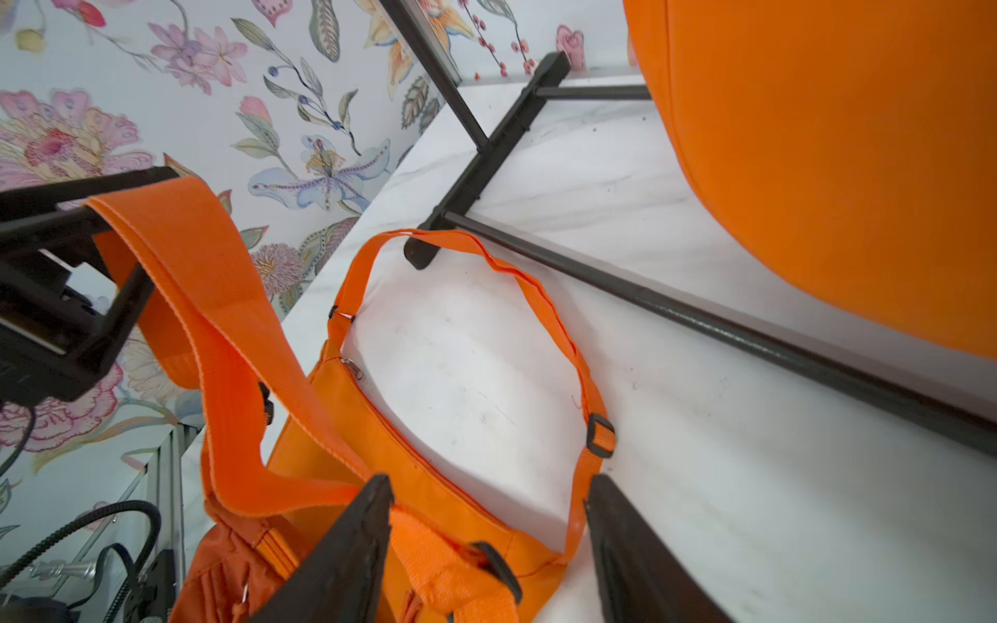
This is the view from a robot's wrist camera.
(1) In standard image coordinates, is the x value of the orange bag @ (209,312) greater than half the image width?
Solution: No
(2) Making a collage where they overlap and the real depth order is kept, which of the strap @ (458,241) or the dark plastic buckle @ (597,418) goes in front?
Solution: The dark plastic buckle
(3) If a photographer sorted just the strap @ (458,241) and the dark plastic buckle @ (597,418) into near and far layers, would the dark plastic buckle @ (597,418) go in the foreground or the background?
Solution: The foreground
